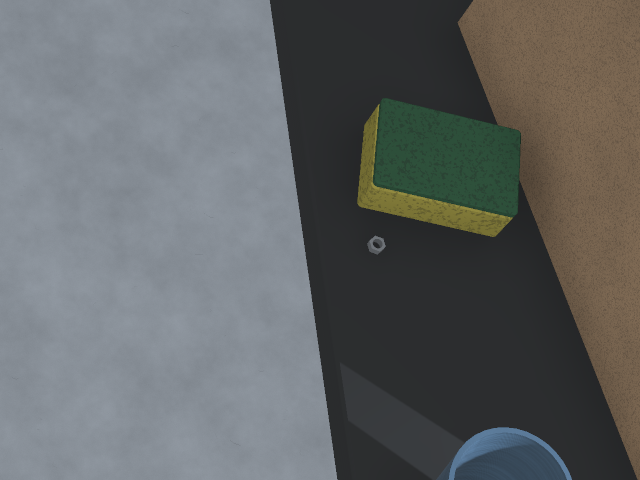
Could you estimate how far the sponge at pixel (439,168) is from the camera? -> 104.2 centimetres.
Which one is closer up, point (105,338) or point (559,141)? -> Point (559,141).
Would you say point (513,151) is behind point (226,128), depth-wise, from the camera's view? -> Nope.
What's the depth to point (293,27)? -> 109.9 centimetres.
From where this photo was taken, how far away is point (563,453)? -> 102.9 centimetres.
